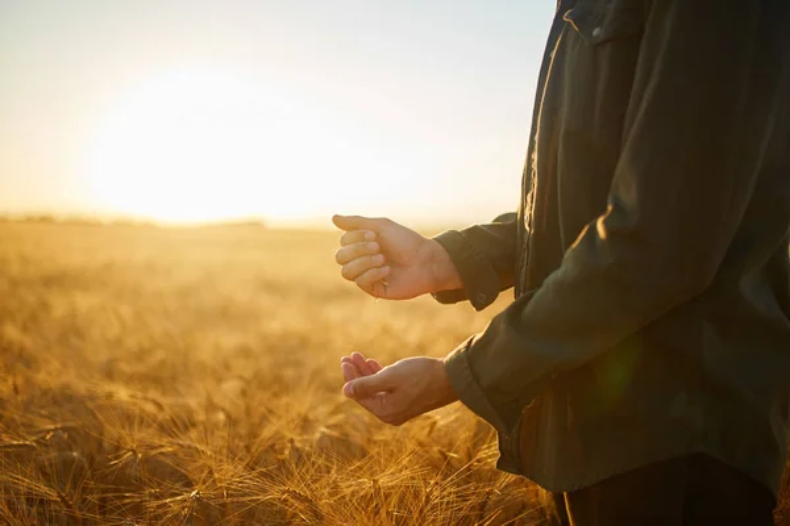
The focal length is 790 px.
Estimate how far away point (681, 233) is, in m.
0.75
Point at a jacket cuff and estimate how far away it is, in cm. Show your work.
Pixel: (472, 388)
Edges: (450, 353), (504, 435)
Apparent span = √((504 - 450)² + (435 - 353)²) = 98 px
Actual span ≈ 10.5 cm
Distance = focal length · actual span / apparent span = 790 · 10.5 / 98 = 84.6 cm
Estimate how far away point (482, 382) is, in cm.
82.8
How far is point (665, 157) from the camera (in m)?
0.74
